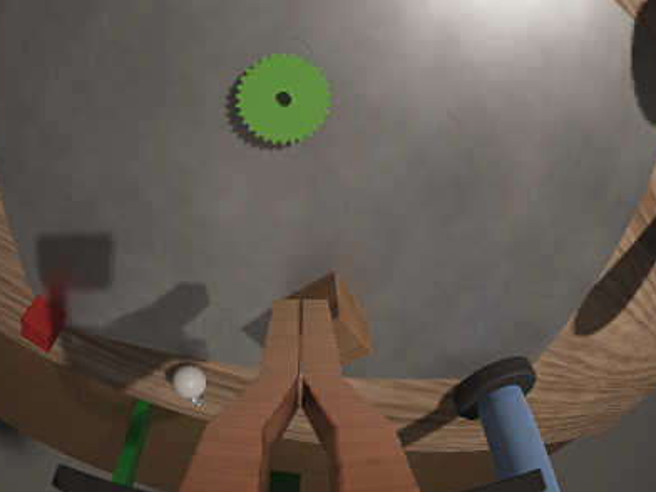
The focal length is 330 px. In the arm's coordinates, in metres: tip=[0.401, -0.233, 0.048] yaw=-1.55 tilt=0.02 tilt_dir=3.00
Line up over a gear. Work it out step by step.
Gear: pixel (283, 79)
Spot straight below the gripper: (302, 206)
Gap right in the picture ~ -0.009 m
Gap up in the picture ~ 0.065 m
Picture right, in the arm's axes = (cos(yaw), sin(yaw)) = (cos(-1.55), sin(-1.55)) = (0.021, -1.000)
Picture up, in the arm's axes = (-sin(yaw), cos(yaw)) = (1.000, 0.021)
Move = gap right * picture right + gap up * picture up = -0.009 * (0.021, -1.000) + 0.065 * (1.000, 0.021) = (0.065, 0.010) m
Target = tip + move = (0.401, -0.233) + (0.065, 0.010) = (0.466, -0.223) m
Distance to move = sqrt(0.065**2 + 0.010**2) = 0.066 m
Already lined up (within 0.02 m)? 0.066 >= 0.02, so no
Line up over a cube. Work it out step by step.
Cube: pixel (342, 317)
Spot straight below the gripper: (302, 206)
Gap right in the picture ~ 0.020 m
Gap up in the picture ~ -0.045 m
Picture right, in the arm's axes = (cos(yaw), sin(yaw)) = (cos(-1.55), sin(-1.55)) = (0.021, -1.000)
Picture up, in the arm's axes = (-sin(yaw), cos(yaw)) = (1.000, 0.021)
Move = gap right * picture right + gap up * picture up = 0.020 * (0.021, -1.000) + (-0.045) * (1.000, 0.021) = (-0.045, -0.021) m
Target = tip + move = (0.401, -0.233) + (-0.045, -0.021) = (0.356, -0.254) m
Distance to move = sqrt((-0.045)**2 + (-0.021)**2) = 0.050 m
Already lined up (within 0.02 m)? 0.050 >= 0.02, so no
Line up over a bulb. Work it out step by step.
Bulb: pixel (189, 384)
Spot straight below the gripper: (302, 206)
Gap right in the picture ~ -0.087 m
Gap up in the picture ~ -0.140 m
Picture right, in the arm's axes = (cos(yaw), sin(yaw)) = (cos(-1.55), sin(-1.55)) = (0.021, -1.000)
Picture up, in the arm's axes = (-sin(yaw), cos(yaw)) = (1.000, 0.021)
Move = gap right * picture right + gap up * picture up = -0.087 * (0.021, -1.000) + (-0.140) * (1.000, 0.021) = (-0.142, 0.084) m
Target = tip + move = (0.401, -0.233) + (-0.142, 0.084) = (0.259, -0.149) m
Distance to move = sqrt((-0.142)**2 + 0.084**2) = 0.165 m
Already lined up (within 0.02 m)? 0.165 >= 0.02, so no
